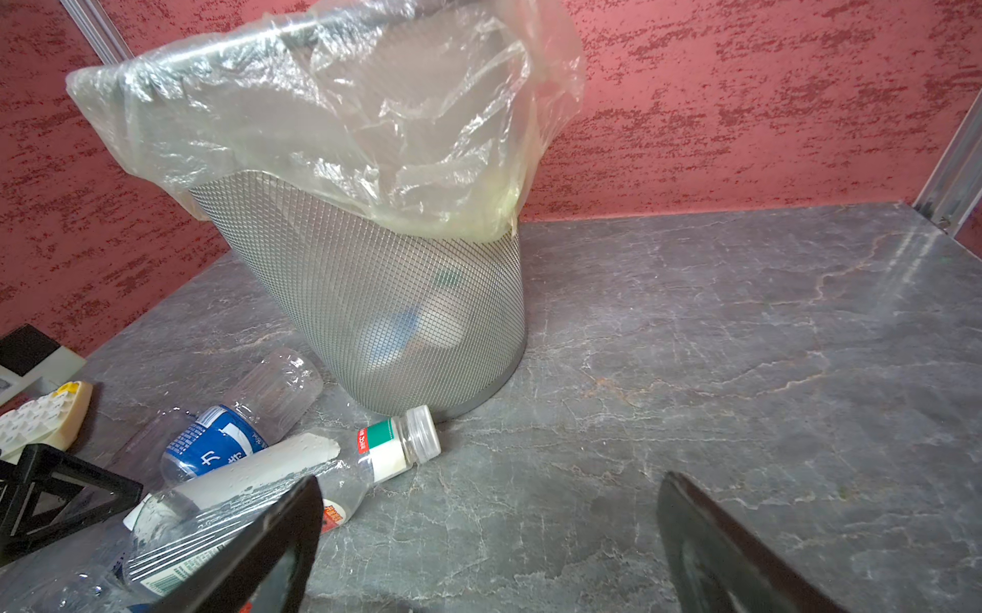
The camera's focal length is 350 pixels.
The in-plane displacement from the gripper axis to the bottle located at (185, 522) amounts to 20.8 cm left and 15.4 cm down.
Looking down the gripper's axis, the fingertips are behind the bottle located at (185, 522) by 9.0 cm.
